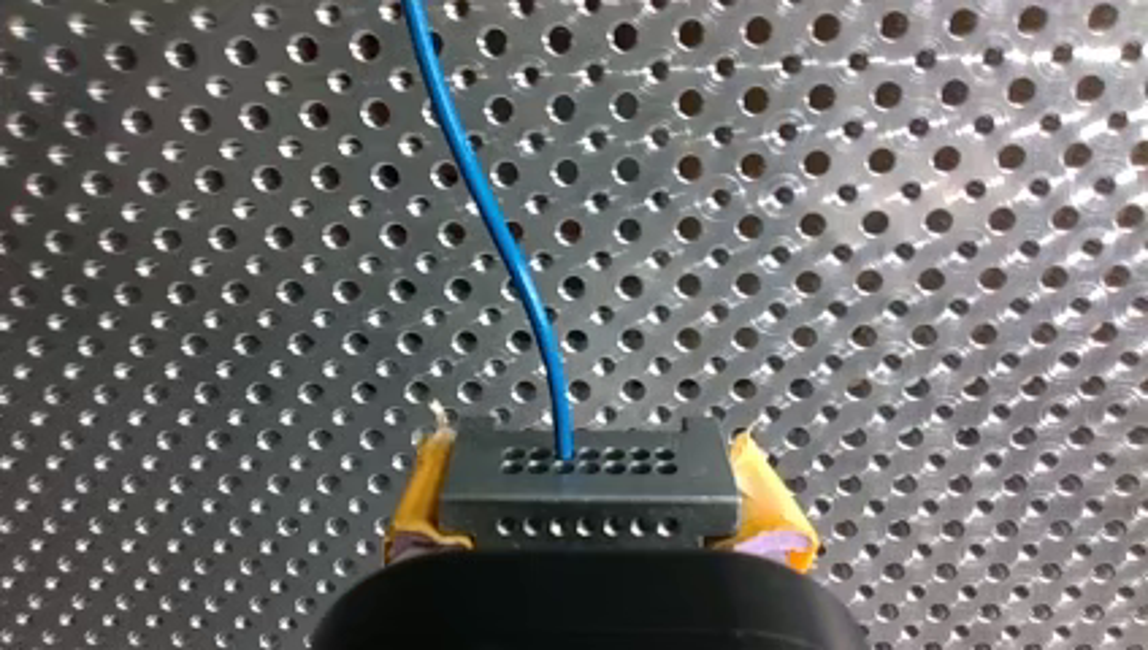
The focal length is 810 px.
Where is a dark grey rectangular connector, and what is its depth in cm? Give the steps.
Position in the image: (643, 491)
Endpoints: (445, 484), (735, 484)
Apparent size = 735 - 445 = 290 px
Real size: about 4.3 cm
Distance from the camera = focal length * real size / apparent size = 810 * 4.3 / 290 = 12.0 cm
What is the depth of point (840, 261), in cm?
27.5
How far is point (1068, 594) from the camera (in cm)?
32.5
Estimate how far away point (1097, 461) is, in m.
0.302
